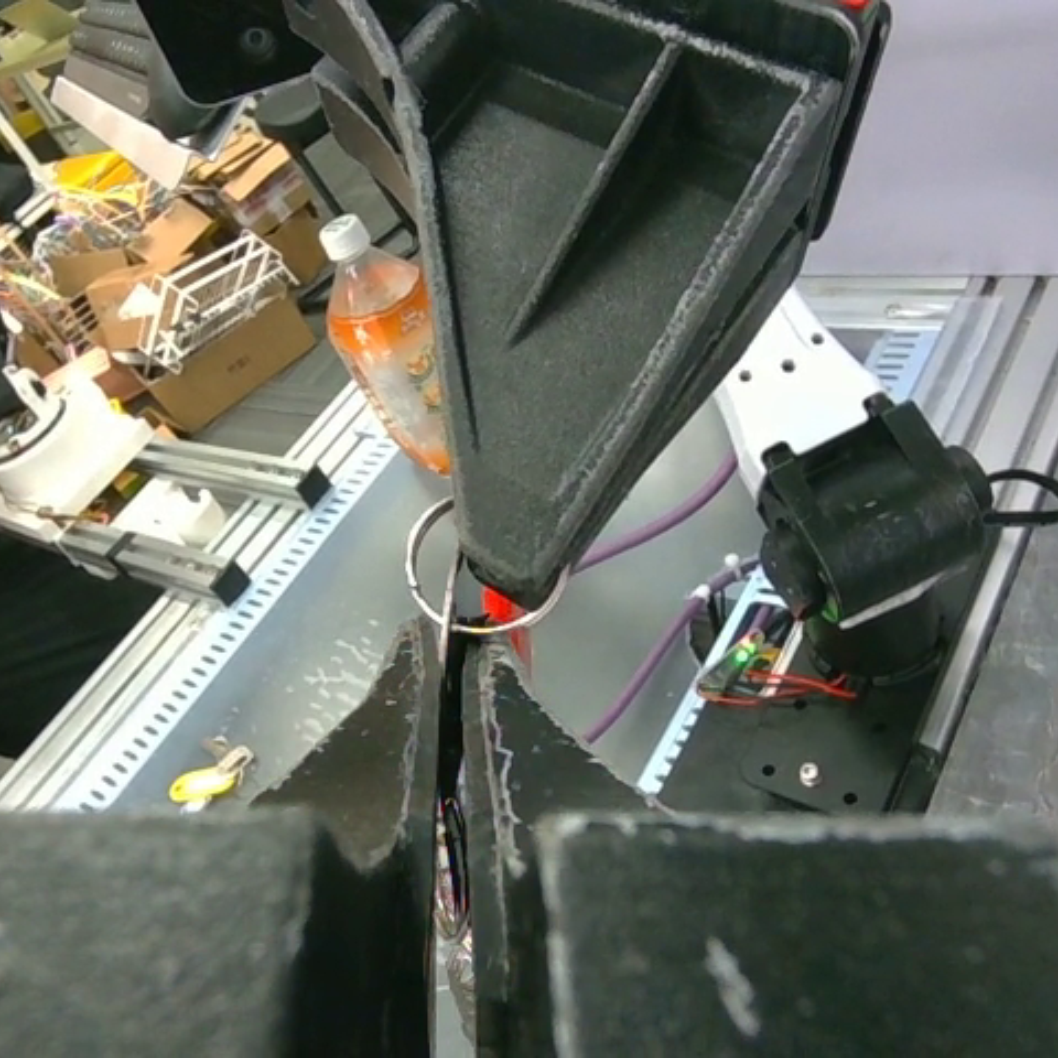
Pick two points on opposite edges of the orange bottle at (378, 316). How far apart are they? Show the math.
Actual span ≈ 15.4 cm
Endpoints: (365, 225), (397, 441)
Span in pixels = sqrt((397 - 365)^2 + (441 - 225)^2) = 218 px
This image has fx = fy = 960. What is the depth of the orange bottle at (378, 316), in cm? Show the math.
Depth = focal length * actual span / span in pixels = 960 * 15.4 / 218 = 67.8 cm
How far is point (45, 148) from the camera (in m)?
3.939
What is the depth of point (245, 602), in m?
0.742
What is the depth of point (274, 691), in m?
0.659
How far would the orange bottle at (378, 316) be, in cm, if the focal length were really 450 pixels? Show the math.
Depth = focal length * actual span / span in pixels = 450 * 15.4 / 218 = 31.8 cm
